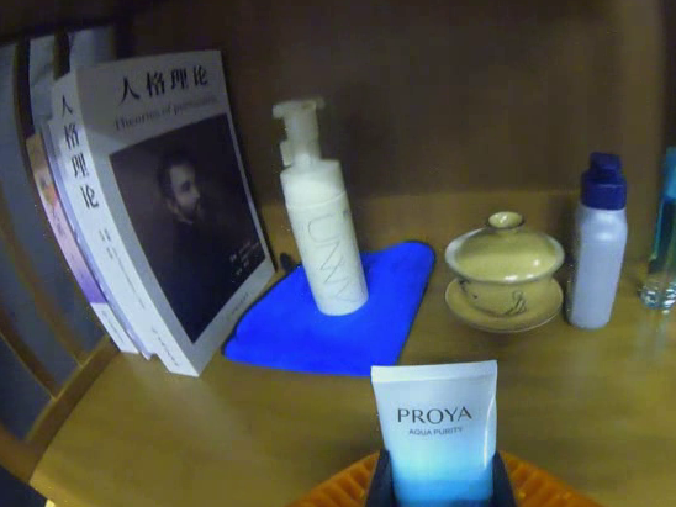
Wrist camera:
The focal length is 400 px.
Question: checking depth order, the blue cap @ x=605, y=183 or the blue cloth @ x=348, y=327 nearer the camera?
Answer: That's the blue cap.

Question: The blue-and-white squeeze tube @ x=439, y=444 is less than 2.1 inches from camera, true? Yes or no?
Answer: no

Question: Which has the larger distance to the camera, the wooden countertop @ x=626, y=421 or the saucer @ x=516, y=323?
Answer: The saucer, by depth.

Question: Which sits further from the lens, the spot at x=459, y=410 or the white pump bottle @ x=322, y=217?
Answer: The white pump bottle @ x=322, y=217 is further away.

Question: Tell me how far into the scene the spot at x=206, y=59 sits, measured from the camera. In inches, please.
Answer: 11.9 inches or so.

